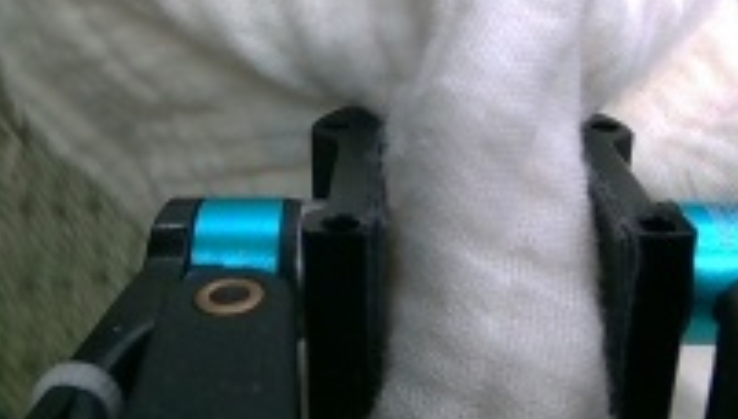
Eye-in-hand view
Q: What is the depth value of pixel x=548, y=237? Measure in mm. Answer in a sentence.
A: Relative to the camera, pixel x=548, y=237 sits at a depth of 86 millimeters.
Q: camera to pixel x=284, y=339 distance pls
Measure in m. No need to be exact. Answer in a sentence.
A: Along the camera's viewing axis, pixel x=284, y=339 is 0.07 meters out.
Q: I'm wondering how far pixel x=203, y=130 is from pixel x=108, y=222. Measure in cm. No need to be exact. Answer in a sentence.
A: The real-world distance between pixel x=108, y=222 and pixel x=203, y=130 is approximately 12 centimeters.
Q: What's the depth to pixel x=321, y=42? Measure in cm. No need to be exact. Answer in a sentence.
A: The depth of pixel x=321, y=42 is 11 centimeters.
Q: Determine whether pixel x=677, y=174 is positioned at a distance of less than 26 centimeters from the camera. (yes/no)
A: Yes.
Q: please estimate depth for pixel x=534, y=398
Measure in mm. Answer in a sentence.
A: Measured from the camera, pixel x=534, y=398 is 82 millimeters away.
